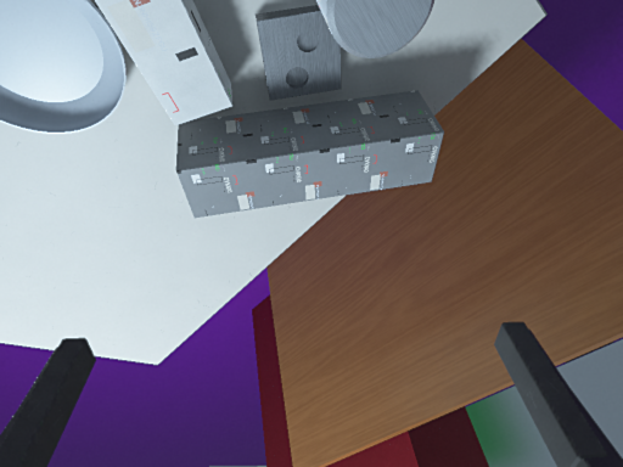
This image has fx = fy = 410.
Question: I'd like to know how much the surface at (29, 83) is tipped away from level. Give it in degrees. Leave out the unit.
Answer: 0

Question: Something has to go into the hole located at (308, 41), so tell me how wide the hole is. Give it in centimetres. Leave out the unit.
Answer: 2.1

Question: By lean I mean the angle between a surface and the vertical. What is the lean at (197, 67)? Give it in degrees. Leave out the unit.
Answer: 90

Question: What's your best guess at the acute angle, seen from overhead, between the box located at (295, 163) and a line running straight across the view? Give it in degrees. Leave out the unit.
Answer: 2

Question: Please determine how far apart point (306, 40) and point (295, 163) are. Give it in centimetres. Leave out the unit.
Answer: 11.2

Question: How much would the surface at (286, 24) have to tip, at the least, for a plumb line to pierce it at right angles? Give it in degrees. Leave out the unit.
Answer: 0

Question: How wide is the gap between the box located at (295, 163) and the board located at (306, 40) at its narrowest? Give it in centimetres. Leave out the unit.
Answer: 1.9

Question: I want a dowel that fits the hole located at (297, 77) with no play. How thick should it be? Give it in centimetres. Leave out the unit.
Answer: 2.2

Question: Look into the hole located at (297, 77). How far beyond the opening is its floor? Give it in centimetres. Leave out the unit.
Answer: 0.6

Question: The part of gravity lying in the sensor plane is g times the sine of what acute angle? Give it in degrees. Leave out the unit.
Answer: 51

